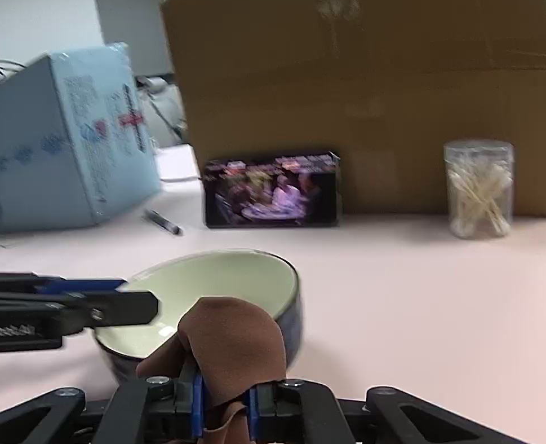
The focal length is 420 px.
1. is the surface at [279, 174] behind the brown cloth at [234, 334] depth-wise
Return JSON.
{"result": true}
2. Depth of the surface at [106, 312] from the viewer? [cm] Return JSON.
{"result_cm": 19.9}
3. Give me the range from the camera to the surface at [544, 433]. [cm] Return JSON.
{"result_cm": 14.7}
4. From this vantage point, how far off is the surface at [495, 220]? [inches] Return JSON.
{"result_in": 13.2}
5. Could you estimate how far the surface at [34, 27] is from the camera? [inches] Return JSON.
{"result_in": 109.4}
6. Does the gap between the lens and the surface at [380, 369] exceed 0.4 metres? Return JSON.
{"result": false}
